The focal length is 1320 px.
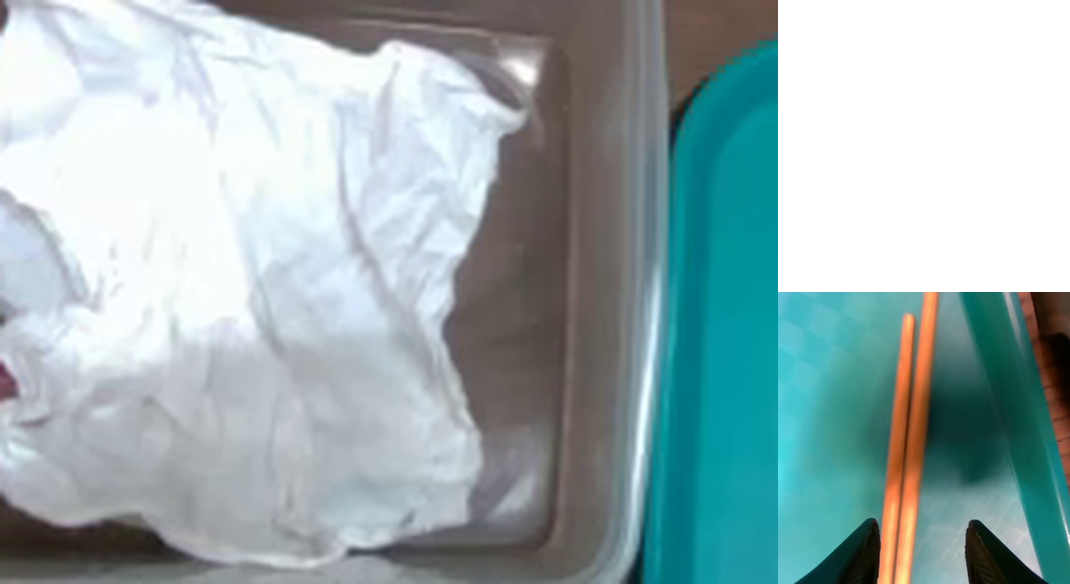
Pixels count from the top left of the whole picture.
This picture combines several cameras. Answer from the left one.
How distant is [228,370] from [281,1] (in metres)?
0.114

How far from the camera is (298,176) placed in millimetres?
400

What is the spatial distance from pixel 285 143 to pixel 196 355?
2.61 inches

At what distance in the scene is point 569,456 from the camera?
39.0 centimetres

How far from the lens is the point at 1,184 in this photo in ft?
1.311

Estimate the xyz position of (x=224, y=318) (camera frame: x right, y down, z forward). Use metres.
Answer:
(-0.044, 0.008, 0.392)

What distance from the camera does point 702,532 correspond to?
38.6 centimetres

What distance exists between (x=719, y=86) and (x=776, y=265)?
0.058 metres

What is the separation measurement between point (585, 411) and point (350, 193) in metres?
0.098

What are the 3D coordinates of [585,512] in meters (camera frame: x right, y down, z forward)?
(0.050, 0.057, 0.334)

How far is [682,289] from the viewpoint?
0.398m

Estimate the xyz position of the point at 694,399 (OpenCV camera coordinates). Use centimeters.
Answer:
(9.3, 3.3, 39.4)

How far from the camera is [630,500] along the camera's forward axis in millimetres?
298

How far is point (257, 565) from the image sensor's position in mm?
347

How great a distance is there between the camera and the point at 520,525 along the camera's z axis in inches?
15.42

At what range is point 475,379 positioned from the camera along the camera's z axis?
1.319 feet
